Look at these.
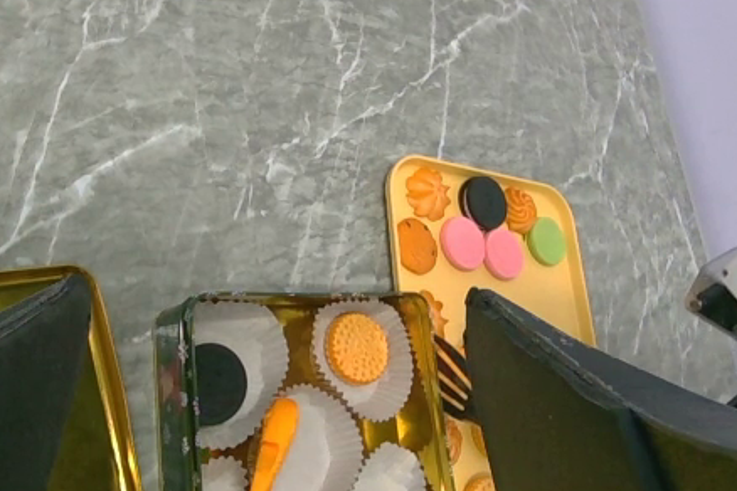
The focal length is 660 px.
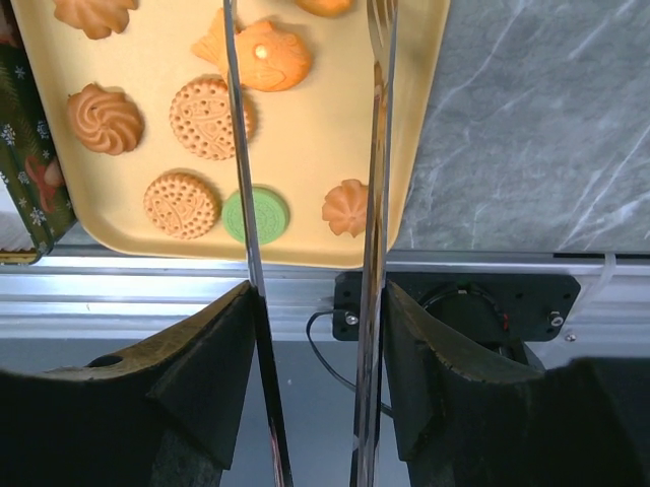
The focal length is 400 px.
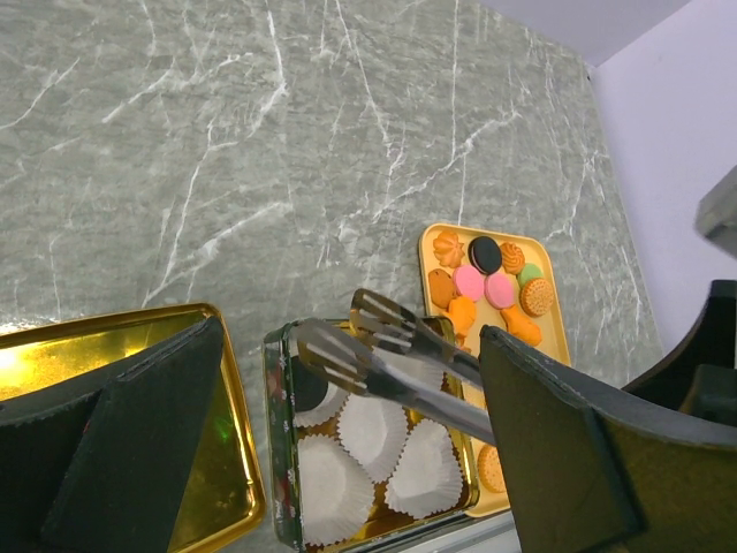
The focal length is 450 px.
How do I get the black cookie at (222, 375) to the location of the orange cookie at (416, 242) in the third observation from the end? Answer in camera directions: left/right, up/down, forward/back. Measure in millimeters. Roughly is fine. Right: 134 millimeters, up: 73 millimeters, forward: 125 millimeters.
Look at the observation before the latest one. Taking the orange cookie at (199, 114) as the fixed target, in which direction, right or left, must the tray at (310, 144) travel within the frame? Left.
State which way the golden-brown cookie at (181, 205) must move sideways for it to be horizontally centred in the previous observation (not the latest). Right.
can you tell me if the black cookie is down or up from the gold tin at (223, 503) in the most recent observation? Up.
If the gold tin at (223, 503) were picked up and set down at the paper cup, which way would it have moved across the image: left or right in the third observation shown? Right.
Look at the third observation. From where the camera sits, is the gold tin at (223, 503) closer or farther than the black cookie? Closer.
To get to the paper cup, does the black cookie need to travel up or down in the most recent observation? Down.
